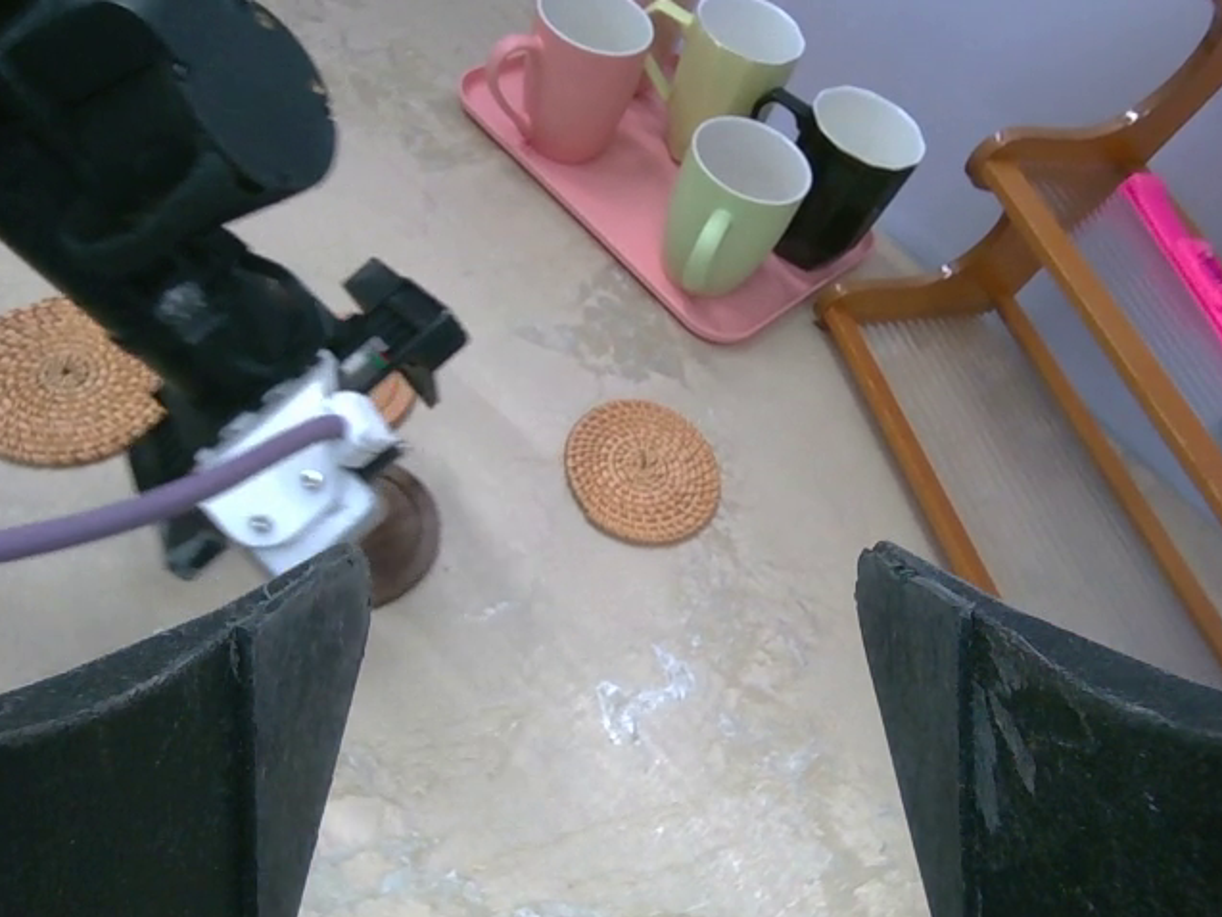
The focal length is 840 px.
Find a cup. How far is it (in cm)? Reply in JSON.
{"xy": [745, 171], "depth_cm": 54.7}
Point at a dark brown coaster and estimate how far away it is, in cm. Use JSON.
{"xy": [399, 545], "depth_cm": 42.7}
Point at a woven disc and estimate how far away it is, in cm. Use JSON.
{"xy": [643, 465], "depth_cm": 51.0}
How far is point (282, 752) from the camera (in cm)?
11.1
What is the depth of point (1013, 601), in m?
0.535
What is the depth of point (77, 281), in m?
0.270
